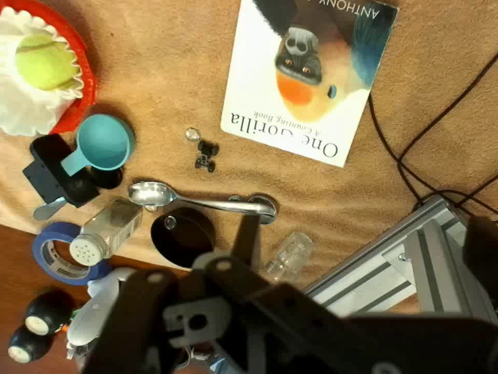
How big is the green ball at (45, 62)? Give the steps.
Physical size ≈ 5.8 cm
Edges: (15, 62), (71, 62)
Size in the image = 71 − 15 = 56 px
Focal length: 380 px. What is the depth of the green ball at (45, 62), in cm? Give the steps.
Distance = focal length × physical size / size in the image = 380 × 5.8 / 56 = 39.4 cm
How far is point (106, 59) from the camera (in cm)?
45.9
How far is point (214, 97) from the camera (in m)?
0.460
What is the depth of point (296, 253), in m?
0.524
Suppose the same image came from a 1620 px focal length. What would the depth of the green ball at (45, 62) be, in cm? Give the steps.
Distance = focal length × physical size / size in the image = 1620 × 5.8 / 56 = 167.8 cm
